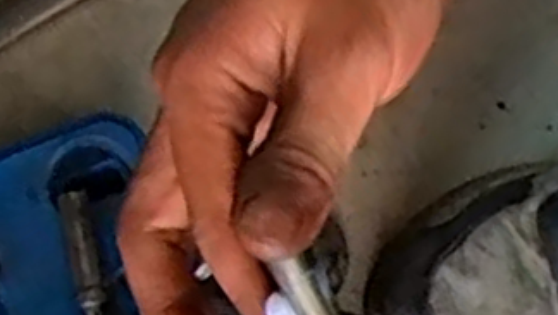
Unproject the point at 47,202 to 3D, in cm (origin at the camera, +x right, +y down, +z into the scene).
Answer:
(-8.8, 1.7, 38.2)

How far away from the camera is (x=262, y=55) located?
0.848ft

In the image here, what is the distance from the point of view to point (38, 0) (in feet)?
1.407

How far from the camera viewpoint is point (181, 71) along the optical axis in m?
0.259

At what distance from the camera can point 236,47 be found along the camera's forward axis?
0.257 metres

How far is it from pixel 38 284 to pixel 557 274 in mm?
190

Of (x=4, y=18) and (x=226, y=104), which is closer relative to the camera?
(x=226, y=104)

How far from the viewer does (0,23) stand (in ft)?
1.387

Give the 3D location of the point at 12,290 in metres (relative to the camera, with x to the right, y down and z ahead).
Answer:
(-0.100, 0.050, 0.378)

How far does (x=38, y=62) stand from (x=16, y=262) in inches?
3.63

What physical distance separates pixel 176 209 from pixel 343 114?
59 millimetres

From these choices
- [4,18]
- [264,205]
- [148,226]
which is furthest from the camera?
[4,18]

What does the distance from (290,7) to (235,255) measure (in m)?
0.064

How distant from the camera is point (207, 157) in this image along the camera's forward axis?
0.256 meters

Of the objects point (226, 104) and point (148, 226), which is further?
point (148, 226)

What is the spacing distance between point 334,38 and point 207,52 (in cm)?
3.2

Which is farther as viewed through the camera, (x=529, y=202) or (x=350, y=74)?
(x=529, y=202)

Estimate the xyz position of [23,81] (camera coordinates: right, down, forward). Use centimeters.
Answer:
(-10.9, -3.2, 42.3)

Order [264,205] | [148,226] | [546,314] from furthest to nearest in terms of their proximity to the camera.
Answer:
1. [546,314]
2. [148,226]
3. [264,205]

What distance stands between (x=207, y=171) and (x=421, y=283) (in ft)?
0.500

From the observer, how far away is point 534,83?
1.499 ft

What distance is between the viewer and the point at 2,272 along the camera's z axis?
38.1 cm

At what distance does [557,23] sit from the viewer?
1.520ft
